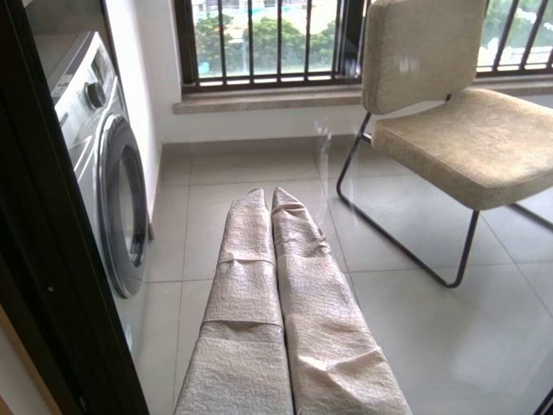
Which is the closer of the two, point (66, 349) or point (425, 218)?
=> Point (66, 349).
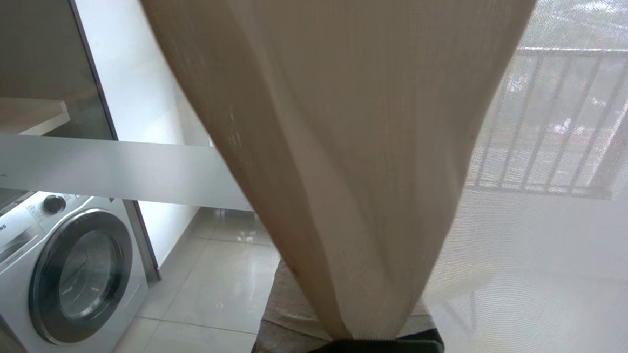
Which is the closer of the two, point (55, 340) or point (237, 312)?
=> Point (55, 340).
